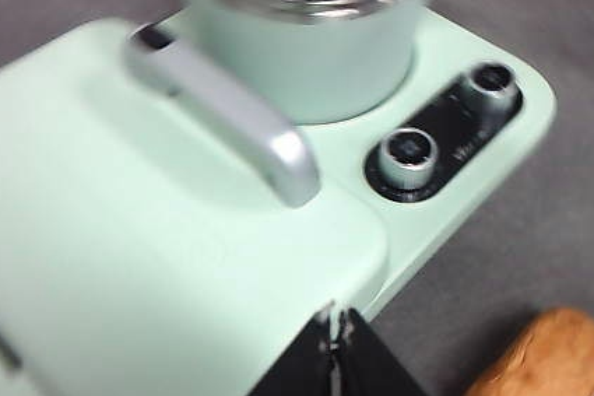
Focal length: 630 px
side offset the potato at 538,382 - right by 4in
